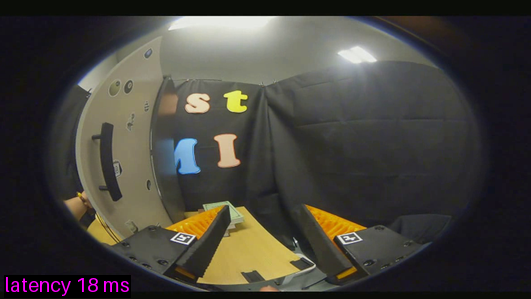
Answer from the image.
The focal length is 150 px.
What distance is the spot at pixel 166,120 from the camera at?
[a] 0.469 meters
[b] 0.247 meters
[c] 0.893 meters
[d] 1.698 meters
[a] 0.469 meters
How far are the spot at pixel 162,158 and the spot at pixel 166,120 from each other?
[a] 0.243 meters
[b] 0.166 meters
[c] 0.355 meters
[b] 0.166 meters
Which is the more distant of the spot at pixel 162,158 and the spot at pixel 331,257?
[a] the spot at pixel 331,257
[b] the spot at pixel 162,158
[b] the spot at pixel 162,158
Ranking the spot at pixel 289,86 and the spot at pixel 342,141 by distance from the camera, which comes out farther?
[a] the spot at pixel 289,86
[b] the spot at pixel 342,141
[a] the spot at pixel 289,86
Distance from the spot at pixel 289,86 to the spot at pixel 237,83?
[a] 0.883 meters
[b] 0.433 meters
[b] 0.433 meters
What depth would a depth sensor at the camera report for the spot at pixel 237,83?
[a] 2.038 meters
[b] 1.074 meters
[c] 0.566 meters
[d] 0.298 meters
[b] 1.074 meters
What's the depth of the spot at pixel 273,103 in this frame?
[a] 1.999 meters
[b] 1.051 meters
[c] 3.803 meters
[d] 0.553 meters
[b] 1.051 meters
